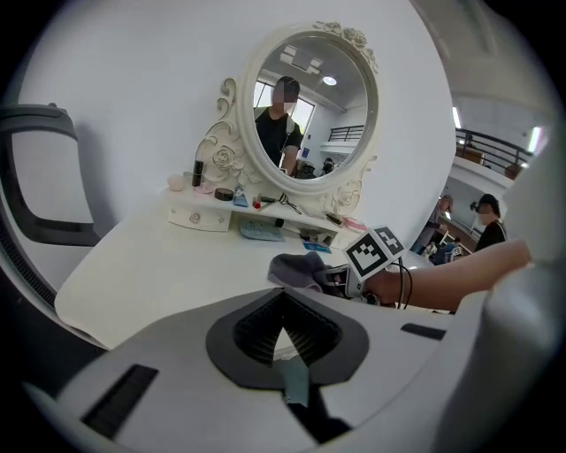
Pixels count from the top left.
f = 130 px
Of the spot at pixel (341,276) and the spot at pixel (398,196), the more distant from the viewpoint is the spot at pixel (398,196).
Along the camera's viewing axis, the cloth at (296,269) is 30.2 cm out.
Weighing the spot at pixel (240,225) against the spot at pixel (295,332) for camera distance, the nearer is the spot at pixel (295,332).
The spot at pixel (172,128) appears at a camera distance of 28.8 cm.
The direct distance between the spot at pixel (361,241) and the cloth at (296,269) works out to 16.1 cm.
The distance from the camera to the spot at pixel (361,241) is 19.8 cm.
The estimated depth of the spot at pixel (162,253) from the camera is 22.2 cm.
